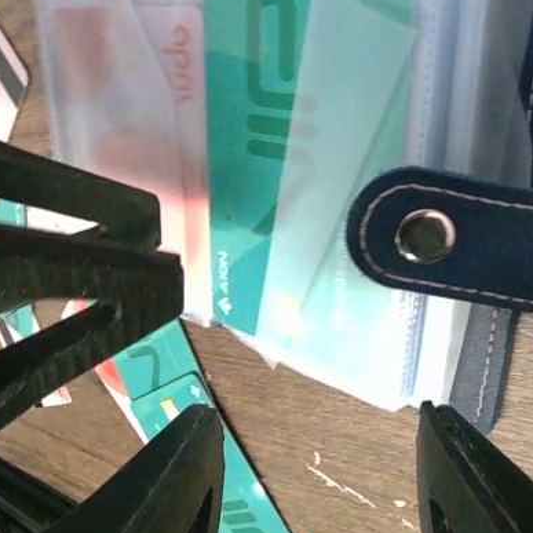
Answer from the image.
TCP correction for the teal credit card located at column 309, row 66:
0.3 cm left; 5.7 cm up.
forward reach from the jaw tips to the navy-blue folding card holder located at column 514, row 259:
0.8 cm.
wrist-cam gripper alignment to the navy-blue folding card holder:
3.2 cm right; 3.1 cm up.
